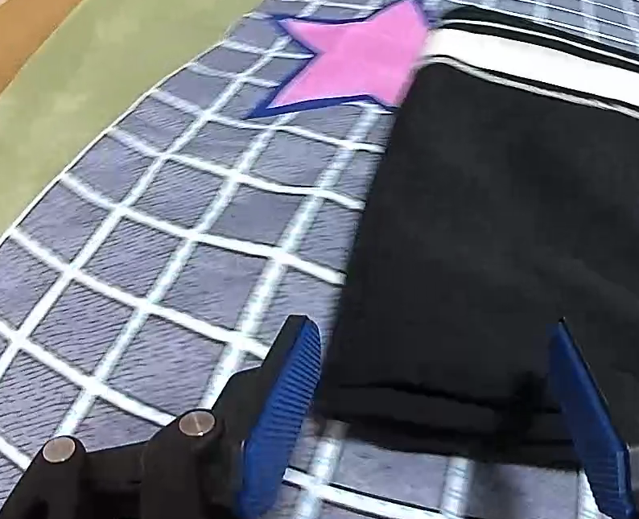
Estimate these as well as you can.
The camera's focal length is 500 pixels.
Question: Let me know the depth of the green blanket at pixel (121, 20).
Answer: 34.6 cm

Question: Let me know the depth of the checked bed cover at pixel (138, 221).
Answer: 20.8 cm

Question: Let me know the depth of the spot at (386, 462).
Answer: 14.3 cm

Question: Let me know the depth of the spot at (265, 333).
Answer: 17.4 cm

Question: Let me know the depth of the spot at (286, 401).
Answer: 9.9 cm

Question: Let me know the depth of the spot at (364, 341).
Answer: 15.8 cm

